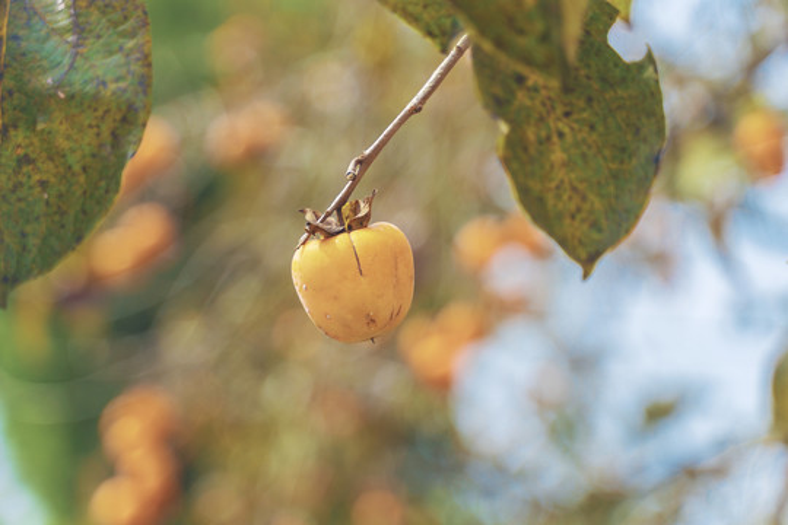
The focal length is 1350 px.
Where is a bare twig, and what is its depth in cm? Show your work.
Position in the image: (391, 130)
Edge pixels: (298, 247), (469, 38)
Span in the image = √((469 − 298)² + (247 − 38)²) = 270 px
Real span ≈ 11.8 cm
Depth = focal length × real span / span in the image = 1350 × 11.8 / 270 = 59.0 cm
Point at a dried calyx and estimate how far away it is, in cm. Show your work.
Position in the image: (340, 218)
Edge pixels: (305, 229), (371, 209)
Span in the image = √((371 − 305)² + (229 − 209)²) = 69 px
Real span ≈ 3.5 cm
Depth = focal length × real span / span in the image = 1350 × 3.5 / 69 = 68.5 cm
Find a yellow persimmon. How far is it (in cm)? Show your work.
Position in the image: (356, 282)
Edge pixels: (302, 304), (412, 258)
Span in the image = √((412 − 302)² + (304 − 258)²) = 119 px
Real span ≈ 5.9 cm
Depth = focal length × real span / span in the image = 1350 × 5.9 / 119 = 66.9 cm
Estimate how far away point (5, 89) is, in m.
0.603
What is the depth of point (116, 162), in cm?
60.7
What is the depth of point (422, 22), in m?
0.586
